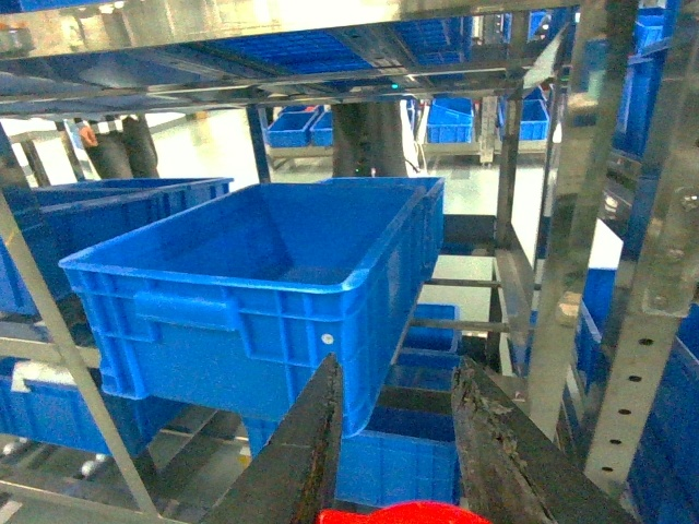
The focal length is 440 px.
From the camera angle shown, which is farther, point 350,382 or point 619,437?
point 619,437

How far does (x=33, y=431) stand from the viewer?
3.347 ft

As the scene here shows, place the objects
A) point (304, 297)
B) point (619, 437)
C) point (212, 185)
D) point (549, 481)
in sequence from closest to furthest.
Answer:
1. point (549, 481)
2. point (304, 297)
3. point (619, 437)
4. point (212, 185)

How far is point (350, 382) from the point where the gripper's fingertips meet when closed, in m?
0.332

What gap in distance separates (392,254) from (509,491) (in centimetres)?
46.2

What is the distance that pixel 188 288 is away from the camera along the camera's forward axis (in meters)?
0.414

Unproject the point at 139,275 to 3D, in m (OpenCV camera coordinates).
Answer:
(-0.210, 0.002, 0.421)

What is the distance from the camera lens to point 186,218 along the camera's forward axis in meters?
0.644

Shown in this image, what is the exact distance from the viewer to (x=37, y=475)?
0.947m

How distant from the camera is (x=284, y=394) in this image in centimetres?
43.9

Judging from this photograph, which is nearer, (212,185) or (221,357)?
(221,357)

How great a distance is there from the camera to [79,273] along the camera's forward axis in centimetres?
45.7

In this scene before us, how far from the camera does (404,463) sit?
0.785 meters

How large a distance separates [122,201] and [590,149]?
2.848ft

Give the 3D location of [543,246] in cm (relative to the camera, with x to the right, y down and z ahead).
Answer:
(17.3, -2.6, 40.4)

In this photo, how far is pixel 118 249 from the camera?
0.528 metres

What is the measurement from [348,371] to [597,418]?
0.319 m

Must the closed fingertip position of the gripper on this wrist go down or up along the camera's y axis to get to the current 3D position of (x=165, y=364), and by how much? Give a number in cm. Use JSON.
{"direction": "down", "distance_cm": 7.5}

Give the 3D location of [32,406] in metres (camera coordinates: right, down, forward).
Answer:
(-0.734, 0.301, 0.988)

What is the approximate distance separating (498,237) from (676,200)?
2.411 ft

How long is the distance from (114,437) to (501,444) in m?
0.847

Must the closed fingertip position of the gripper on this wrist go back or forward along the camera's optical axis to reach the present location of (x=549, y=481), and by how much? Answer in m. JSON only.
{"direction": "back", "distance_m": 0.037}

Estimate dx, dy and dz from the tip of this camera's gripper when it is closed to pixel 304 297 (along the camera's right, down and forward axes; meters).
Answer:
(-0.054, -0.002, 0.276)

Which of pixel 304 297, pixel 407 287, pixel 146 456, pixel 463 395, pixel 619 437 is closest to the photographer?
pixel 463 395

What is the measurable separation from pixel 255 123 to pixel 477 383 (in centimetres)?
120.6

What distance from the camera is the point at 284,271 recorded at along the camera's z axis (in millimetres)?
830

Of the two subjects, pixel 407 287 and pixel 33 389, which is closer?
pixel 407 287
